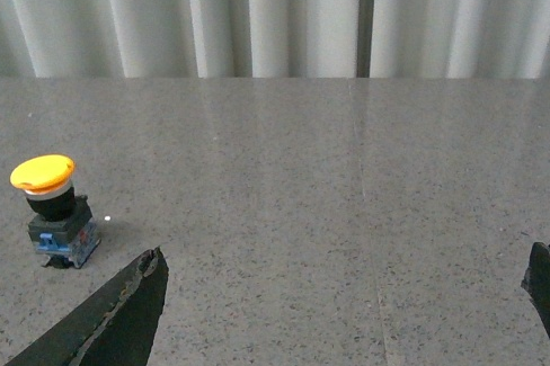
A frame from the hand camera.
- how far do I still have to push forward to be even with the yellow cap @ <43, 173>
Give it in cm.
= 15.7
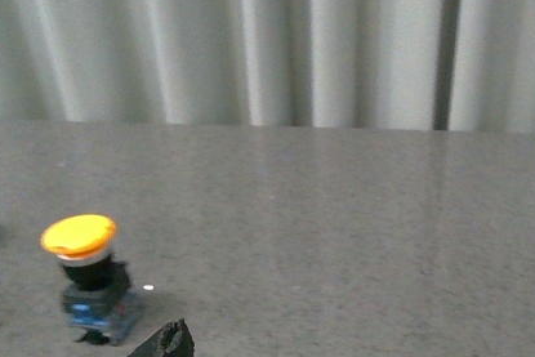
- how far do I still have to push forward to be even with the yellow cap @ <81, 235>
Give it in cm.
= 16.1
